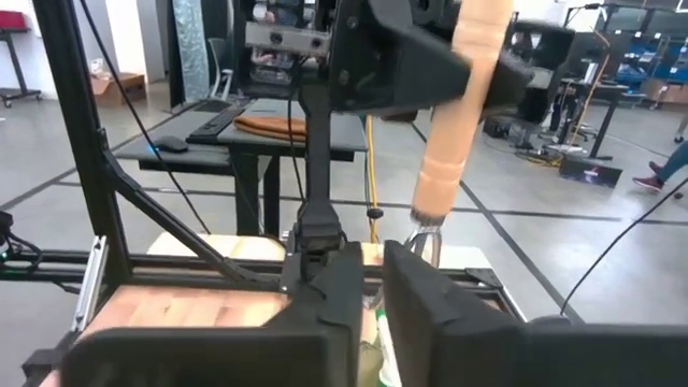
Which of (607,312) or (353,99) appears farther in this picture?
(607,312)

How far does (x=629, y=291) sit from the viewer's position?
217.0 cm

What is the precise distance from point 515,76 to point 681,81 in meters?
7.889

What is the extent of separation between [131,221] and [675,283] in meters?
3.573

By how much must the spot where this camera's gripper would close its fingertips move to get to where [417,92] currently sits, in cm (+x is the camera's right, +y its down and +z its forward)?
(1.9, -5.9, 2.7)

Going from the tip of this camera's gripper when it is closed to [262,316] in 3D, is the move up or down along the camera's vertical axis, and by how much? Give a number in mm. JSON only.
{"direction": "down", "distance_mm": 194}

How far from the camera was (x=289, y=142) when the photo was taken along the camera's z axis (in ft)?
3.440

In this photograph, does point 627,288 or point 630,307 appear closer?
point 630,307

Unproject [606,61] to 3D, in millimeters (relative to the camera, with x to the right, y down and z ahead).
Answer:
(3061, -1540, 3960)

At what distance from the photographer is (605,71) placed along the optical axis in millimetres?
4101

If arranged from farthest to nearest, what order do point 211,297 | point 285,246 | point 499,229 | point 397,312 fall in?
point 499,229 > point 285,246 > point 211,297 > point 397,312

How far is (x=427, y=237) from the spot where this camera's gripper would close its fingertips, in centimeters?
5.5

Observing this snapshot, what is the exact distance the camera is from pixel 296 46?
17.4 centimetres

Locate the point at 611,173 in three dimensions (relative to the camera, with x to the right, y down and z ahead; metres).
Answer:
(2.974, -0.242, 3.788)

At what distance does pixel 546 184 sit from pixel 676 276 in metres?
1.584

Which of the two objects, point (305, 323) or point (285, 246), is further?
point (285, 246)

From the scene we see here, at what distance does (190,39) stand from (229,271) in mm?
4579

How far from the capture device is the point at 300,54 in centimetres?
17.9

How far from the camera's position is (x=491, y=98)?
0.422 feet

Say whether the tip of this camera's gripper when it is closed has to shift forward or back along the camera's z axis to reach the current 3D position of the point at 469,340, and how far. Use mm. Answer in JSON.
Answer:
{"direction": "back", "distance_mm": 55}

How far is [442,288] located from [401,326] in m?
0.021

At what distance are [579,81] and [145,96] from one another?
6010 mm

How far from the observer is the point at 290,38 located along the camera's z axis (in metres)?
0.172

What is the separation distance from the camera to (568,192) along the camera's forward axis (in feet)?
11.824

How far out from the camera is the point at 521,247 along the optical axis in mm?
2559

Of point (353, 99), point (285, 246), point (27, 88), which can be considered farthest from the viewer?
point (27, 88)

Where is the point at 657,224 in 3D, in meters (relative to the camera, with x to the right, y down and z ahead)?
(2.817, 0.254, 3.063)
